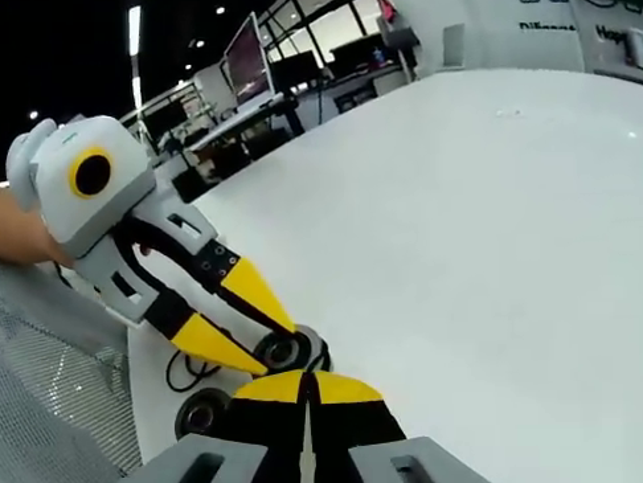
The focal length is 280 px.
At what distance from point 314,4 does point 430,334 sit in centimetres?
409.1

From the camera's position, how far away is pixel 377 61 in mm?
2090

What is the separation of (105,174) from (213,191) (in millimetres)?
439

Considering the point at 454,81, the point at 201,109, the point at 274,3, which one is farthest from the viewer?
the point at 201,109

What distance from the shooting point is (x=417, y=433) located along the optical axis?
0.096 metres

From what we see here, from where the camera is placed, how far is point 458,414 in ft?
0.312

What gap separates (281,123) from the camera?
2086 millimetres

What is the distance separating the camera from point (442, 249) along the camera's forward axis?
180 mm

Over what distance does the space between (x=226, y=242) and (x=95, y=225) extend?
0.625 feet

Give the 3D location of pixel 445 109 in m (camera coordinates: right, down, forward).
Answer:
(0.226, -0.236, 0.429)

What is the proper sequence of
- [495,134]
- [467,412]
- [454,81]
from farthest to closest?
[454,81], [495,134], [467,412]

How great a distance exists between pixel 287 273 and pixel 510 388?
0.178m

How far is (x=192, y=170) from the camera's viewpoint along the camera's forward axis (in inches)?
116.99

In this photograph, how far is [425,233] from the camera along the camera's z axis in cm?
19.9

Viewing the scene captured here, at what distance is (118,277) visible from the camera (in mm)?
127

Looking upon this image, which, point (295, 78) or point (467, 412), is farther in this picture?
point (295, 78)

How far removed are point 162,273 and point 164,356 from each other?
0.526 feet

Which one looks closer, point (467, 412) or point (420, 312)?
point (467, 412)

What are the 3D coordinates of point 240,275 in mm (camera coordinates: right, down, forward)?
(-43, 19, 144)

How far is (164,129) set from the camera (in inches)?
105.28

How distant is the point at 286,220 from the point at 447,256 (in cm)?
18.0

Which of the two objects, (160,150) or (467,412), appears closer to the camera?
(467,412)

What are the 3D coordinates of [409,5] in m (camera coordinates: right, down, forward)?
(0.737, -1.875, 1.570)
